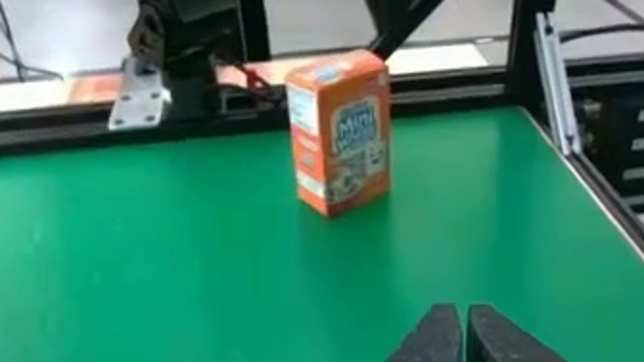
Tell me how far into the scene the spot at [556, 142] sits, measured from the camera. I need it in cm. It's 61.8 cm away.
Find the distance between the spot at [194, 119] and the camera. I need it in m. Around 0.668 m.
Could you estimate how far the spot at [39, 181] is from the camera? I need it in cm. Close to 61.6 cm.
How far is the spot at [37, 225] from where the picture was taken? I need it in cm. 55.9 cm, roughly.
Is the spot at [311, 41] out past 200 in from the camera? no
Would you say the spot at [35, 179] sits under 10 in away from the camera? no
